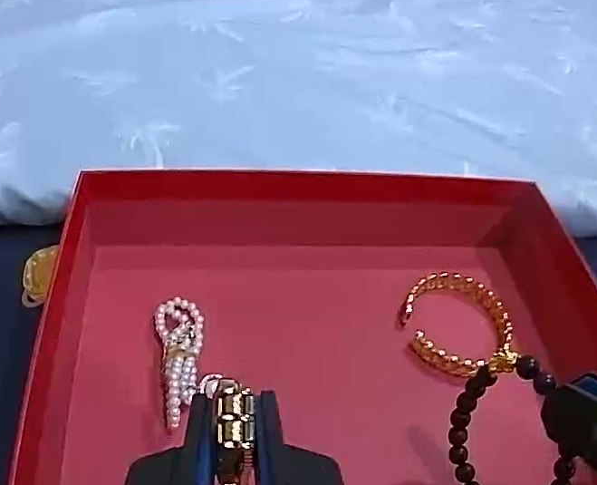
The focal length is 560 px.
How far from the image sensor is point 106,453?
19.8 centimetres

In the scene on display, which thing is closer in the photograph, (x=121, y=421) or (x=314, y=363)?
(x=121, y=421)

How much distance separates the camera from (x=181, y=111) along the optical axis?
1.037 feet

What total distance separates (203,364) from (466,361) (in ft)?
0.397

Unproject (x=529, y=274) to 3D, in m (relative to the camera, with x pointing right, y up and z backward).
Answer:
(0.127, -0.016, -0.286)

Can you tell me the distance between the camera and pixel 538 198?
281 millimetres

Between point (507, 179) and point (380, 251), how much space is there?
80 millimetres

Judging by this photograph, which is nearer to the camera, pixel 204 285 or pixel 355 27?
pixel 204 285

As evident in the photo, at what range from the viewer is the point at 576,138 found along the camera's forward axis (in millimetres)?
364

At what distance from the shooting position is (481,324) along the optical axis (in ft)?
0.889

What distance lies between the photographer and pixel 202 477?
92mm

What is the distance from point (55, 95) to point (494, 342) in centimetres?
28.6

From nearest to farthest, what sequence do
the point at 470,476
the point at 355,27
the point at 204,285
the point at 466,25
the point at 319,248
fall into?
the point at 470,476 < the point at 204,285 < the point at 319,248 < the point at 355,27 < the point at 466,25

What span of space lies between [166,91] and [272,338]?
172mm

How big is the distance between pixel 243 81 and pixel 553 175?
205 mm

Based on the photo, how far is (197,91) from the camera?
0.334m

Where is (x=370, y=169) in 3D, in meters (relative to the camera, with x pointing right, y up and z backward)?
(0.039, 0.040, -0.301)

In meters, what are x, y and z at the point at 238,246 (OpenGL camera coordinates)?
(-0.030, -0.002, -0.284)

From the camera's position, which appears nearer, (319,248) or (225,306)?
(225,306)

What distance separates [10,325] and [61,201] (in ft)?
0.221

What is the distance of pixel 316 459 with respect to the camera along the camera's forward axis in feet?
0.312

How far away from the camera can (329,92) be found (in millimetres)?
353

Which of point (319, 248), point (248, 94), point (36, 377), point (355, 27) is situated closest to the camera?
point (36, 377)
